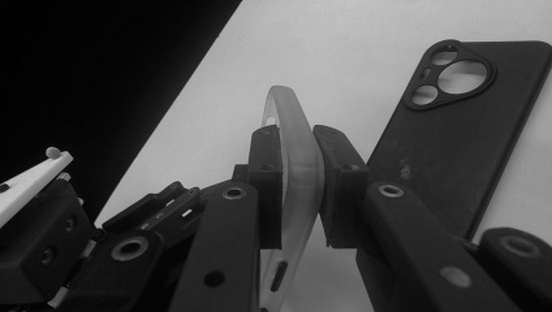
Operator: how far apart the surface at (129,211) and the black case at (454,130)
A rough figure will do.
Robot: approximately 21 centimeters
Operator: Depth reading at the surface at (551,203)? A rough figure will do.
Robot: approximately 15 centimeters
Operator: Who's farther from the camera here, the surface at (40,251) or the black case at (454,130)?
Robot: the black case at (454,130)
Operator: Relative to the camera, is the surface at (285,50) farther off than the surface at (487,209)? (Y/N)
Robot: Y
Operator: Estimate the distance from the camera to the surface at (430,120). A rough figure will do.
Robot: approximately 20 centimeters
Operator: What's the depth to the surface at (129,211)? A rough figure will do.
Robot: approximately 17 centimeters
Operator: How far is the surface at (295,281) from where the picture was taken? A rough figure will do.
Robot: approximately 21 centimeters
